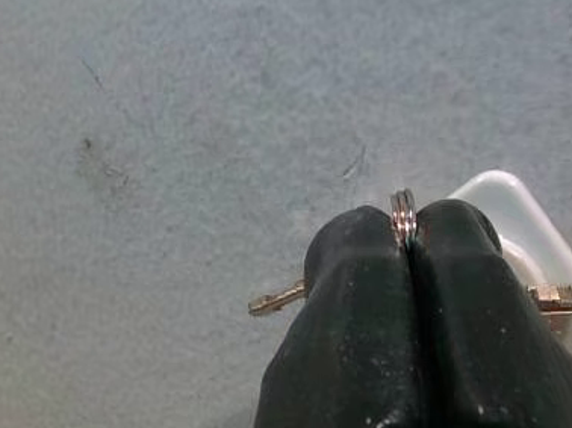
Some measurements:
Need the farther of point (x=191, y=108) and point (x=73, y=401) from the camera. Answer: point (x=73, y=401)
